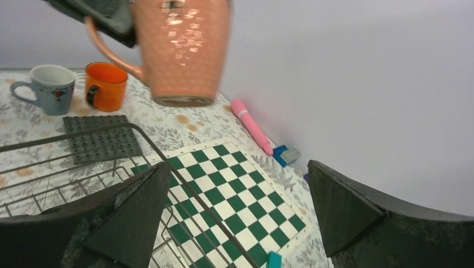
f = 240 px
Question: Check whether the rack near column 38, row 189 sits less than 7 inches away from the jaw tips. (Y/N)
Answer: N

